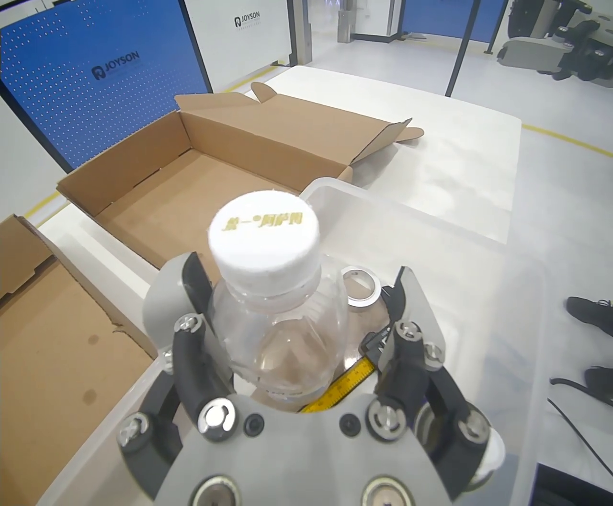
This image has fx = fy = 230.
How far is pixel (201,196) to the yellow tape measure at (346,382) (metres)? roughly 0.316 metres
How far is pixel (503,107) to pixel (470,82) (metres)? roughly 0.593 metres
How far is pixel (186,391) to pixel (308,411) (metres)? roughly 0.151 metres
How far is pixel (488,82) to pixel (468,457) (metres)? roughly 3.715 metres
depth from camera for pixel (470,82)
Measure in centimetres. Maybe 234.8 centimetres.
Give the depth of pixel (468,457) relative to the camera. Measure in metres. 0.061 metres.
